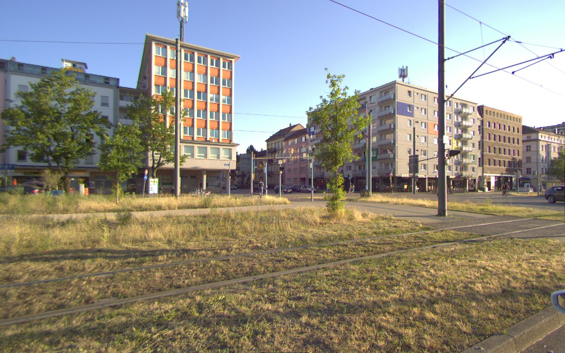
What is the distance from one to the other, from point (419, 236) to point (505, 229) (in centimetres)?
380

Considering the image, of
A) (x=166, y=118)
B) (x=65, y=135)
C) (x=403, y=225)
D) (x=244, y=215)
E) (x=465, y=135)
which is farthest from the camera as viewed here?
(x=465, y=135)

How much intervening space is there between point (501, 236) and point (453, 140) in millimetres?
67222

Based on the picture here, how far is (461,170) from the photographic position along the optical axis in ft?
218

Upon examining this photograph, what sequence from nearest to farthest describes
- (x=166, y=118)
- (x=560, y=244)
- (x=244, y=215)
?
(x=560, y=244)
(x=244, y=215)
(x=166, y=118)

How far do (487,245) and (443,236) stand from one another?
4.79 ft

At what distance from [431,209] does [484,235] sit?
22.8 feet

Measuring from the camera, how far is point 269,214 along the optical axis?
12.3m

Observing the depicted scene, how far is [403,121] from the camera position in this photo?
189 feet

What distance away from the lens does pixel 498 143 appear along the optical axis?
76.5 meters

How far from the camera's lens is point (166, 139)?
1457 inches

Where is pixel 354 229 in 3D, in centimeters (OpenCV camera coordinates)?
(217, 151, 898)

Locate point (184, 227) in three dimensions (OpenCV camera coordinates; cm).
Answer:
(-337, 160, 975)

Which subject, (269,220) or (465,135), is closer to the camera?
(269,220)

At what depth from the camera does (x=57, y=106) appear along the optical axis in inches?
1376

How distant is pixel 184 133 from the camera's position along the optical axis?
4547cm

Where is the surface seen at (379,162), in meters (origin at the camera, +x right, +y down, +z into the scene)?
(19.58, -3.18, 59.79)

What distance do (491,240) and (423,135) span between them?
5955 cm

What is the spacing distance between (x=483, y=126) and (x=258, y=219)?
8087 centimetres

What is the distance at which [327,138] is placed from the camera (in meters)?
11.7

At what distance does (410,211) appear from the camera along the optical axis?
1365cm

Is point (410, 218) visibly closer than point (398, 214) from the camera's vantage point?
Yes

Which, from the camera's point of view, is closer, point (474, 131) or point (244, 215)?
point (244, 215)
